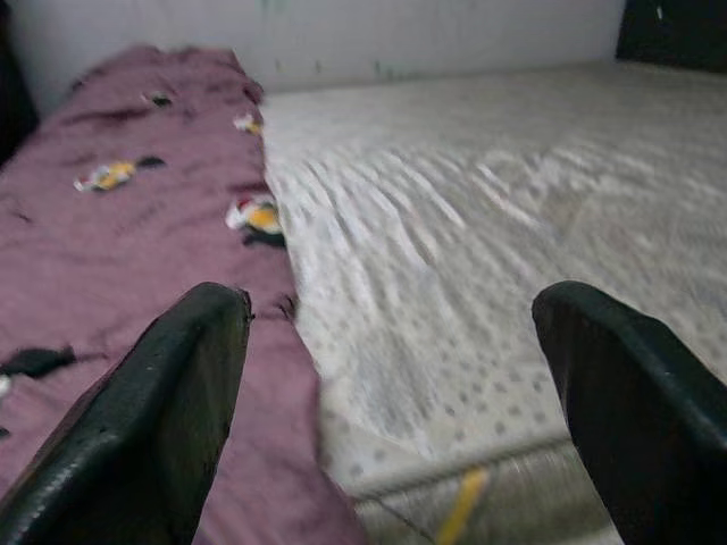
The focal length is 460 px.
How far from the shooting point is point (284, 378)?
0.885 ft

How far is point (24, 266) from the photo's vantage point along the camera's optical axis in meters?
0.479

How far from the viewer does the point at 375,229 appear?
0.558m

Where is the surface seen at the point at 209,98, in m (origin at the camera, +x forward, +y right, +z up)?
(1.103, -0.371, 0.408)

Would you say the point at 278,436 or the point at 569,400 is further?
the point at 278,436

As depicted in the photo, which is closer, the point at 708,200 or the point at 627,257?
the point at 627,257

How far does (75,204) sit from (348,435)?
0.555 meters

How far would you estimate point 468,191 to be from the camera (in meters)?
0.643

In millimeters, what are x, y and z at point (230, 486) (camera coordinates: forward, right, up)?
(238, -69, -113)

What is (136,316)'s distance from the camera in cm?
38.3

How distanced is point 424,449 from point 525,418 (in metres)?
0.072

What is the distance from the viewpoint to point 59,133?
92.1cm

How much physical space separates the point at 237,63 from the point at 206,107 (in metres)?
0.322

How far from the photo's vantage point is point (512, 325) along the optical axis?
0.385 metres

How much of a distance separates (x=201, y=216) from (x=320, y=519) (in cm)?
41.0

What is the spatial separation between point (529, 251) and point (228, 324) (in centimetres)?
45.1

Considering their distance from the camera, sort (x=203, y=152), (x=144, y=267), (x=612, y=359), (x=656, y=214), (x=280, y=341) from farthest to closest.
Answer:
1. (x=203, y=152)
2. (x=656, y=214)
3. (x=144, y=267)
4. (x=280, y=341)
5. (x=612, y=359)

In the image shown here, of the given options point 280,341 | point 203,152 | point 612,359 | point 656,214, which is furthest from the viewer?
point 203,152

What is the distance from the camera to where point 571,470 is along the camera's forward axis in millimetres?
282

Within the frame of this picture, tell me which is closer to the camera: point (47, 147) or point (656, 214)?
point (656, 214)

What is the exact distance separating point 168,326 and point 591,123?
102.1 cm

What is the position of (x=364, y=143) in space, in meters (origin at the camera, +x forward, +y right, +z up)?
(0.870, -0.001, 0.235)

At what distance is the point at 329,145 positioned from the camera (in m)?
0.868
